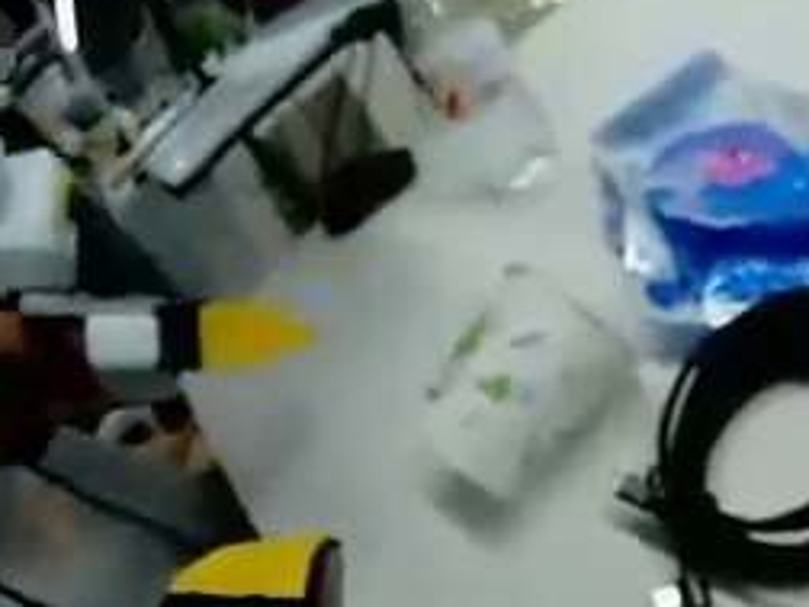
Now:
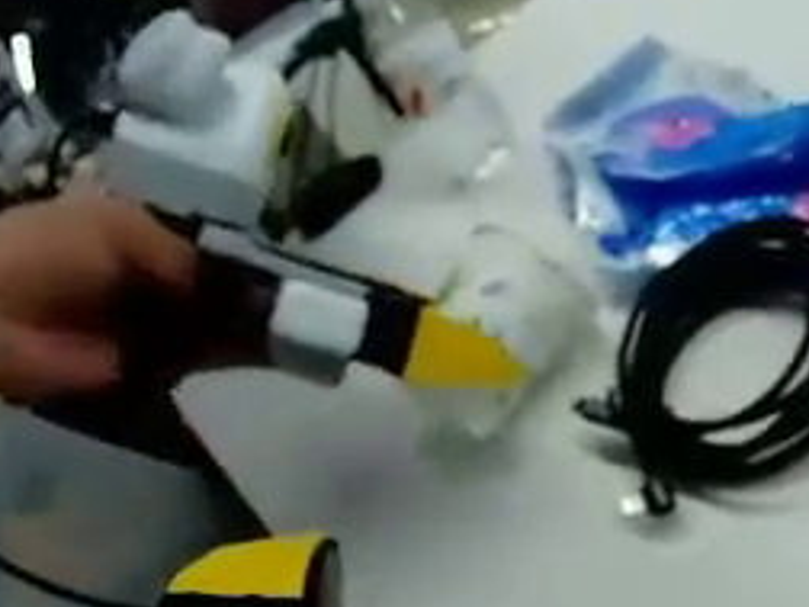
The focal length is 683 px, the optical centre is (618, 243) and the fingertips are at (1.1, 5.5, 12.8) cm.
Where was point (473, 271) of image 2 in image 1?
[503, 318]
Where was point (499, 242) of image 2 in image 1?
[533, 287]
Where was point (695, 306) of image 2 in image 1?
[747, 375]
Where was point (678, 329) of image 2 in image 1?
[727, 399]
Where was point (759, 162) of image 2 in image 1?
out of view
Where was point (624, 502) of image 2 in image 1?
[657, 594]
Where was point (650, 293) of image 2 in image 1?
[699, 356]
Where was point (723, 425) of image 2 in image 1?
[772, 525]
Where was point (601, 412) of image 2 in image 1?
[638, 494]
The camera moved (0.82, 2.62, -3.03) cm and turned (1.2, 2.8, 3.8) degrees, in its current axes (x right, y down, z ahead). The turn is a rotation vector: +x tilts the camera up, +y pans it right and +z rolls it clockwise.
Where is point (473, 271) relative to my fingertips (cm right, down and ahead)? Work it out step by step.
In image 1: (503, 318)
Lens distortion: small
Corrected for the turn = (503, 318) rotated by (-1.2, -2.8, -3.8) degrees = (474, 342)
Parallax in y = 342 - 271 = 71 px
Pixels from centre = 342 - 243 = 99 px
Depth = (focal length * move down - pixels from centre * move ahead) / parallax = (683 * 2.62 - 99 * (-3.03)) / 71 = (1789.46 - (-299.97)) / 71 = 2089.43 / 71 = 29.4 cm
Right of the camera: about -6.4 cm
Down from the camera: about 1.2 cm
From the fingertips = (right, down, depth) - fingertips = (-6.4, 1.2, 29.4) - (1.1, 5.5, 12.8) = (-7.5, -4.3, 16.6) cm
Would the fingertips close on that exact spot? no
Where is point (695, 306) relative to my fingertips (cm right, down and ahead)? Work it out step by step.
In image 1: (747, 375)
Lens distortion: small
Corrected for the turn = (747, 375) rotated by (-1.2, -2.8, -3.8) degrees = (722, 381)
Parallax in y = 381 - 306 = 75 px
Pixels from centre = 381 - 243 = 138 px
Depth = (focal length * move down - pixels from centre * move ahead) / parallax = (683 * 2.62 - 138 * (-3.03)) / 75 = (1789.46 - (-418.14)) / 75 = 2207.6 / 75 = 29.4 cm
Right of the camera = (x - centre x) * depth / focal length = (695 - 618) * 29.4 / 683 = 3.3 cm
Down from the camera = (y - centre y) * depth / focal length = (306 - 243) * 29.4 / 683 = 2.7 cm
From the fingertips = (right, down, depth) - fingertips = (3.3, 2.7, 29.4) - (1.1, 5.5, 12.8) = (2.2, -2.8, 16.6) cm
Would the fingertips close on that exact spot? no
